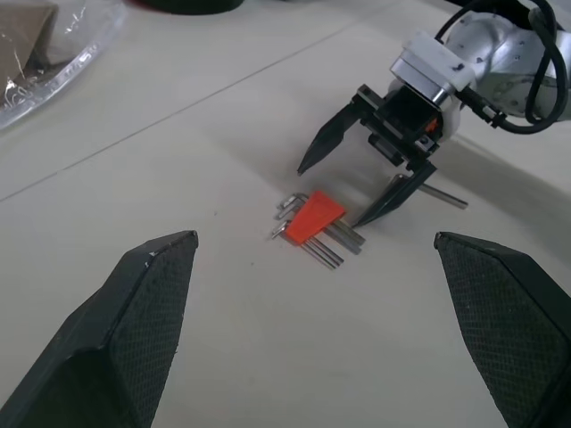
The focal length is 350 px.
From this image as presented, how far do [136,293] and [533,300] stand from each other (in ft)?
0.238

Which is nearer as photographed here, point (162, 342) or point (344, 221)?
point (162, 342)

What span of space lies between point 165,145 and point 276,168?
0.308 ft

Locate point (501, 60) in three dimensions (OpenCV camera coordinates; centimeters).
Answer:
(16.2, -11.6, 25.9)

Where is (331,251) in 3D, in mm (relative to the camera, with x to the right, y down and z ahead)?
(34, 24, 248)

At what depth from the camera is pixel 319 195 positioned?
269mm

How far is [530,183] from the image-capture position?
33.4cm

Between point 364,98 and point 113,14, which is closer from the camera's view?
point 364,98

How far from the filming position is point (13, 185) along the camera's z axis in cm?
24.7

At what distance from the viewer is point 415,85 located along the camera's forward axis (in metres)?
0.224

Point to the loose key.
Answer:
[443,195]

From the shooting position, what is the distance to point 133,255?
0.252 ft

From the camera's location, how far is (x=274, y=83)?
38.2 centimetres

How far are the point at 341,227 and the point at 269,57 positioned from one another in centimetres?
25.9

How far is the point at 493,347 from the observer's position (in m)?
0.075

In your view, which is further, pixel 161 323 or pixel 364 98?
pixel 364 98

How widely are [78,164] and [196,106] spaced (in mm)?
119

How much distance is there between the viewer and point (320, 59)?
0.434 m
